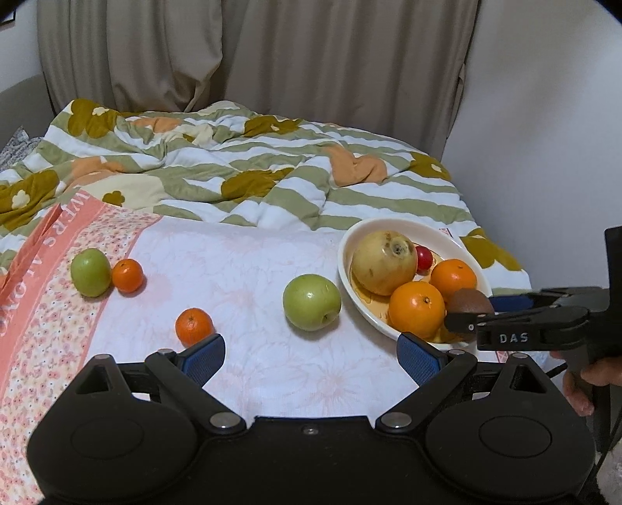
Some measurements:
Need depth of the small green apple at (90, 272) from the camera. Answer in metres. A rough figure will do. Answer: 0.24 m
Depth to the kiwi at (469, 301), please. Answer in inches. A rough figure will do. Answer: 10 in
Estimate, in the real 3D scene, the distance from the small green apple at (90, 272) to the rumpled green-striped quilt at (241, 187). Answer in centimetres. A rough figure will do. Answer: 53 cm
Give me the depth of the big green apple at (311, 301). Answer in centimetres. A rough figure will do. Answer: 26 cm
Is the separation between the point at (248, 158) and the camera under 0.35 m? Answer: No
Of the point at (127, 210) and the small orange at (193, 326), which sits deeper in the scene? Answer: The point at (127, 210)
